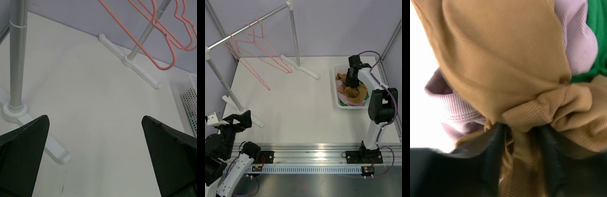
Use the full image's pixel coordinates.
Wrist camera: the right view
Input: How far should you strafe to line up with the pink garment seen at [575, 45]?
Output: Right by 45 mm
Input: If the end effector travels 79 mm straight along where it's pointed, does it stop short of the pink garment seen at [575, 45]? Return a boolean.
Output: False
